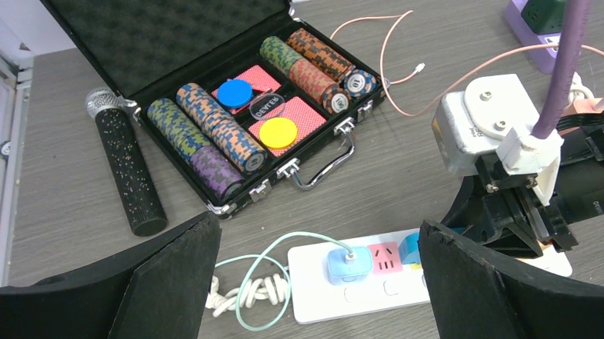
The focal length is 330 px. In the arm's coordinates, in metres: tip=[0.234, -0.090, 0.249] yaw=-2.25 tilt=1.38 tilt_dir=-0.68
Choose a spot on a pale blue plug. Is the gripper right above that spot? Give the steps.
Pale blue plug: at (347, 270)
Going straight down, the gripper lands at: (322, 306)
Error right in the picture: about 0.023 m
Error up in the picture: about 0.025 m
Picture right, in the arm's axes = (cos(yaw), sin(yaw)) = (cos(-2.25), sin(-2.25)) = (-0.628, -0.778)
Picture up, in the arm's axes = (-sin(yaw), cos(yaw)) = (0.778, -0.628)
Move = error right * picture right + error up * picture up = 0.023 * (-0.628, -0.778) + 0.025 * (0.778, -0.628) = (0.005, -0.034) m
New position = tip + move = (0.234, -0.090) + (0.005, -0.034) = (0.239, -0.124) m
Length of the move = sqrt(0.005^2 + (-0.034)^2) = 0.034 m
Lined up (within 0.02 m)? 0.034 >= 0.02, so no
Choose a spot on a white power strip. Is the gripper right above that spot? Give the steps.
White power strip: at (392, 287)
Going straight down, the gripper lands at: (322, 306)
Error right in the picture: about 0.072 m
Error up in the picture: about 0.018 m
Picture right, in the arm's axes = (cos(yaw), sin(yaw)) = (cos(-2.25), sin(-2.25)) = (-0.628, -0.778)
Picture up, in the arm's axes = (-sin(yaw), cos(yaw)) = (0.778, -0.628)
Move = error right * picture right + error up * picture up = 0.072 * (-0.628, -0.778) + 0.018 * (0.778, -0.628) = (-0.031, -0.067) m
New position = tip + move = (0.234, -0.090) + (-0.031, -0.067) = (0.203, -0.157) m
Length of the move = sqrt((-0.031)^2 + (-0.067)^2) = 0.074 m
Lined up (within 0.02 m)? 0.074 >= 0.02, so no
